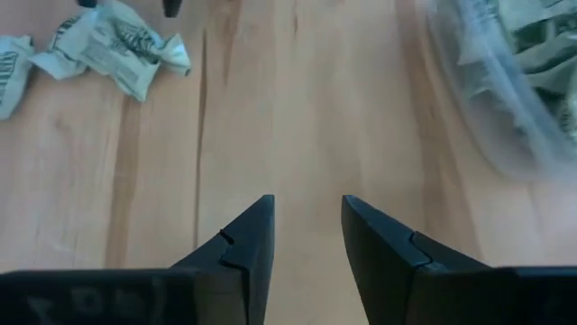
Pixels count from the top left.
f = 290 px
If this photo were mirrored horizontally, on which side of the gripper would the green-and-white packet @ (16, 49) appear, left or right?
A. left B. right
B
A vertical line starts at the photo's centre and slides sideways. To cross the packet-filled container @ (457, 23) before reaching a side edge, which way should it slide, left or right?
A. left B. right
B
